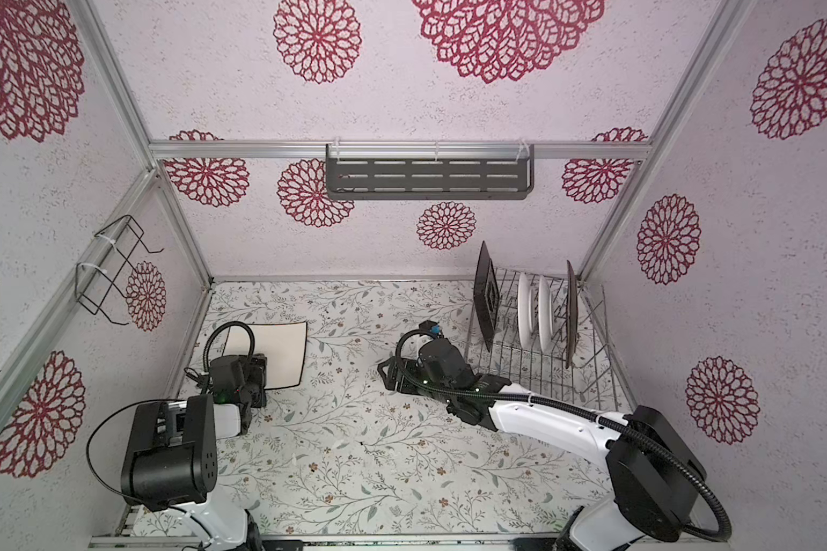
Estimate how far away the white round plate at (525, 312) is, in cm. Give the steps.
Edge pixels: (525, 276), (525, 348)
True size ≈ 17.9 cm
Apparent size = 348 - 276 = 72 px
Focal length ≈ 400 px
Distance from the camera = focal length × true size / apparent size = 400 × 17.9 / 72 = 99.4 cm
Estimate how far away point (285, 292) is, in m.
1.203
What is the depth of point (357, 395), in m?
0.987
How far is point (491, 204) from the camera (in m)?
1.089
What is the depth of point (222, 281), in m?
1.249
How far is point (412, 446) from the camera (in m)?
0.905
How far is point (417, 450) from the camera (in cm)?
89.8
